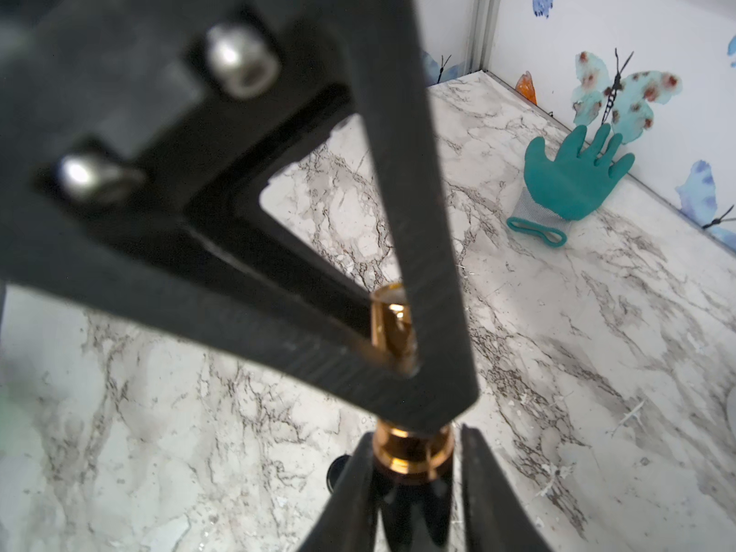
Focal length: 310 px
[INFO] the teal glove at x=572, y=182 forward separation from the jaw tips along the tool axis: 33 centimetres.
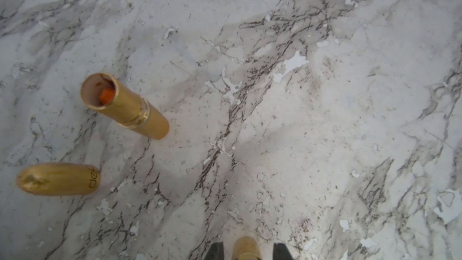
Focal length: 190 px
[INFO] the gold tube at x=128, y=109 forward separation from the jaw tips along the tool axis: 3 centimetres.
